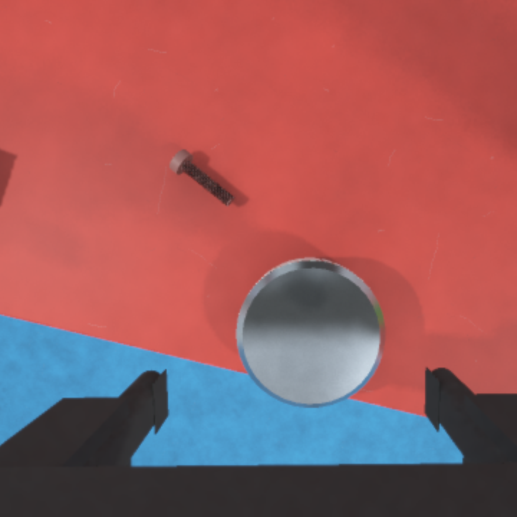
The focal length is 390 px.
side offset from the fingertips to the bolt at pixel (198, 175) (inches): left: 2
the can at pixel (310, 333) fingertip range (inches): 2
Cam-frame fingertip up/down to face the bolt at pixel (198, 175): up
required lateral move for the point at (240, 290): left
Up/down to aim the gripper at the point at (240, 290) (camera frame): up
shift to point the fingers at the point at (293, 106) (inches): left: 0, up: 6
